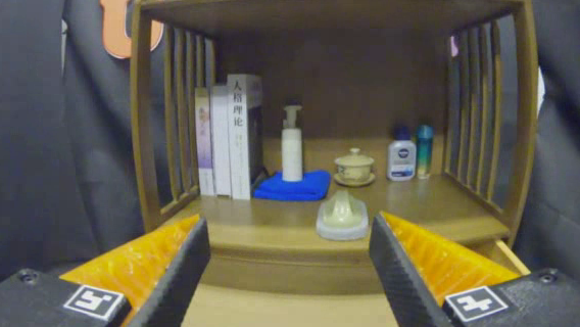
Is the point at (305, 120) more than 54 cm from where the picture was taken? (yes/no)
Yes.
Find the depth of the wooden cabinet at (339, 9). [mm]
427 mm.
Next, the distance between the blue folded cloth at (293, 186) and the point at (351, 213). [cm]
19.3 cm.
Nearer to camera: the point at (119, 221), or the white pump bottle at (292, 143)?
The white pump bottle at (292, 143).
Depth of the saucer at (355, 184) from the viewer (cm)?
68.3 cm.
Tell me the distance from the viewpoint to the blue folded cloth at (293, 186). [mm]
644 mm.
